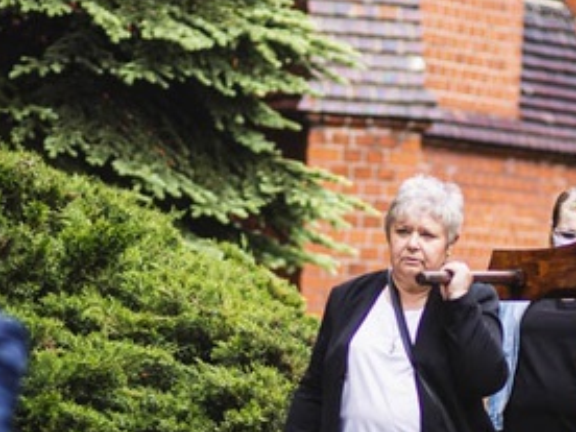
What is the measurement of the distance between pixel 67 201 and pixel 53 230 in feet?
1.02

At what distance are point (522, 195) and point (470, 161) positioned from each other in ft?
2.29

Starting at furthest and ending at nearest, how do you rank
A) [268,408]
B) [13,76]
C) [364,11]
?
[364,11], [13,76], [268,408]

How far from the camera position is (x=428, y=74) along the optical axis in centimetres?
1688

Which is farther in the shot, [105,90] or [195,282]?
[105,90]

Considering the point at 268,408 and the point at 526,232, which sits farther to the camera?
the point at 526,232

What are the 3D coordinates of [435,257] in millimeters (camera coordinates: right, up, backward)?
(443, -126, -6854)

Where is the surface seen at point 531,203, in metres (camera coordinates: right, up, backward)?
(1.89, 0.10, -17.73)

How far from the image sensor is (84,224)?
8.47 meters

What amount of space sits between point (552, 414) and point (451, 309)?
1.68 meters

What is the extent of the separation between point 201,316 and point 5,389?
4396 mm

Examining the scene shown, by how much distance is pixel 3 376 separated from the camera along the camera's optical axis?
3.90m

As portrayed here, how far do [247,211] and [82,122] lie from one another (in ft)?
3.49

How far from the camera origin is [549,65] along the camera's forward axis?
18.3 meters

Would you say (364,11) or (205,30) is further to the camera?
(364,11)

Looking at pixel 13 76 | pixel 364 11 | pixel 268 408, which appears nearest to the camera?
pixel 268 408

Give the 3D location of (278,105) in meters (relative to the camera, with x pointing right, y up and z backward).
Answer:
(-0.06, 0.76, -15.74)

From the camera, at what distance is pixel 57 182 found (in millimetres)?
8747

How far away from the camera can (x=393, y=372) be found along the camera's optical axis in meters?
6.82

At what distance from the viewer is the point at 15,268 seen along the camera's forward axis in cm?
818

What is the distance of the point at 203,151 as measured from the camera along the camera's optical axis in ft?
42.6

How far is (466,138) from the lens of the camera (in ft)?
55.7

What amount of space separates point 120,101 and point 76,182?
378cm
